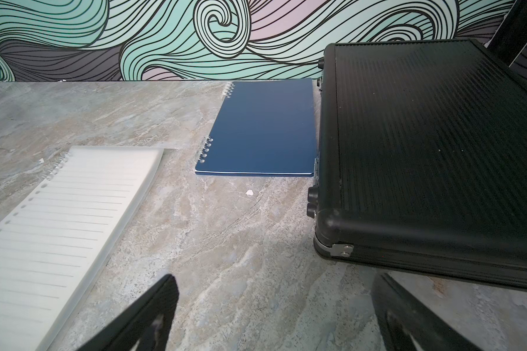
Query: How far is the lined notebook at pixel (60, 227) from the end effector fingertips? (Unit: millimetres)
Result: 255 millimetres away.
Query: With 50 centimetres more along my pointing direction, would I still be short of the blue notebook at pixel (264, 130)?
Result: nope
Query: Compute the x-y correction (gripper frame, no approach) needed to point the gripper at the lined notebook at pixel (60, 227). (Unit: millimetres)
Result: It's 227 millimetres left and 56 millimetres down.
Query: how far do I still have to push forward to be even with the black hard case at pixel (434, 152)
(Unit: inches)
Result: 3.6 inches in the pointing direction.
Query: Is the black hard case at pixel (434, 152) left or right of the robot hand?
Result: The answer is right.
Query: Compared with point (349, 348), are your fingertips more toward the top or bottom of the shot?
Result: The fingertips are closer to the top edge than point (349, 348).
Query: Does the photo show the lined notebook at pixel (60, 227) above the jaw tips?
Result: Yep.
